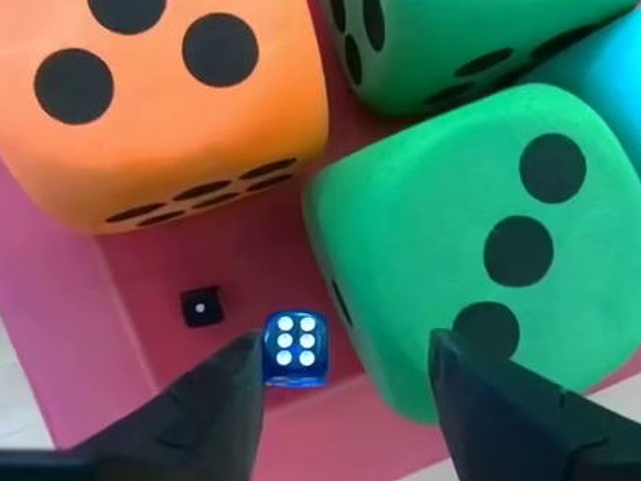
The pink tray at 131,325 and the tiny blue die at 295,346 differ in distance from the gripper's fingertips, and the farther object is the pink tray.
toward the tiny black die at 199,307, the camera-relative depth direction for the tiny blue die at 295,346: farther
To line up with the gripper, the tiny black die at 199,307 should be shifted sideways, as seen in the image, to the right.
